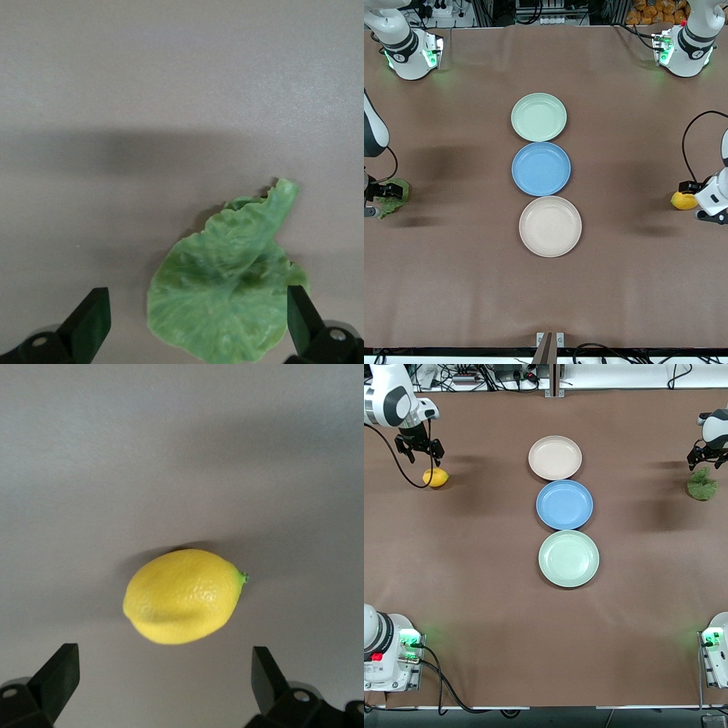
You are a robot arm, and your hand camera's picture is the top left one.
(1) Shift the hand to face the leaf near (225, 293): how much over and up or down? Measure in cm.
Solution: right 1.6 / down 2.4
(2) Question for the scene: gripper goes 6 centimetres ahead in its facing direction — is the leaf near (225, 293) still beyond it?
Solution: Nope.
